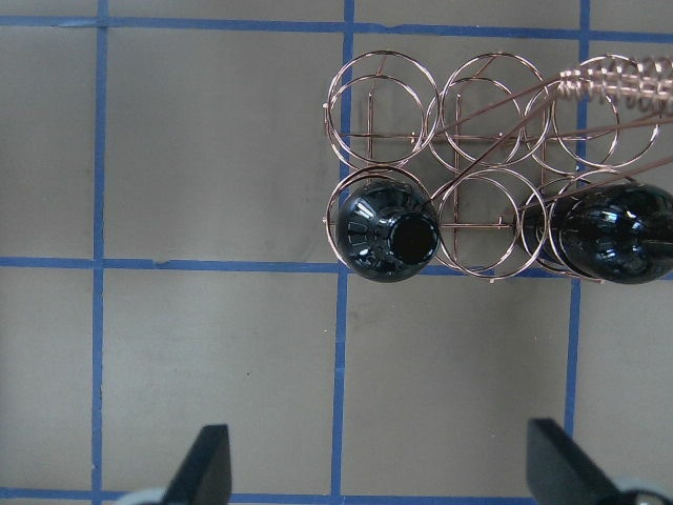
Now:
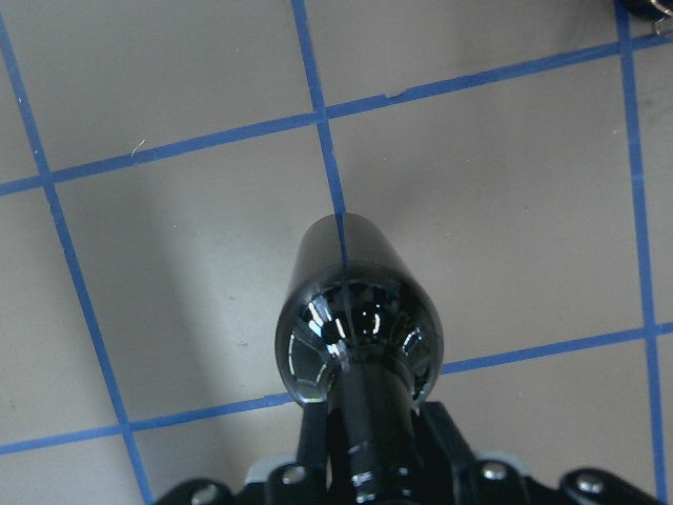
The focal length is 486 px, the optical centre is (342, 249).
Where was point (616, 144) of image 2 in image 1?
[326, 340]
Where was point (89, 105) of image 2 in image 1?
out of view
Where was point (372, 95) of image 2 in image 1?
[143, 258]
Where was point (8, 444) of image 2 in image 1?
out of view
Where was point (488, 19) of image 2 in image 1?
[243, 224]
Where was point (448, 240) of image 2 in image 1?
[181, 386]
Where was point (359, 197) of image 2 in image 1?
[115, 334]
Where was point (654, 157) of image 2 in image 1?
[354, 357]
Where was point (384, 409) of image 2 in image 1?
moved
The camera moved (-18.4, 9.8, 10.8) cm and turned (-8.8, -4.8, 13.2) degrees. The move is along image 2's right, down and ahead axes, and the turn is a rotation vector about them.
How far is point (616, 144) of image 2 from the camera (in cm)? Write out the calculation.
In image 1: (326, 340)
Lens distortion: small
Corrected for the turn = (326, 340) rotated by (8.8, 4.8, -13.2) degrees = (379, 262)
Shift in x = 379 - 616 = -237 px
Pixels from centre = 379 - 342 = 37 px
Depth = (focal length * move right - pixels from centre * move ahead) / shift = (486 * (-18.4) - 37 * 10.8) / (-237) = (-8942.4 - 399.6) / (-237) = -9342 / (-237) = 39.4 cm
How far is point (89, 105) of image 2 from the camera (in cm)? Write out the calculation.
In image 1: out of view, so can't triangulate
Depth ~ 40.0 cm
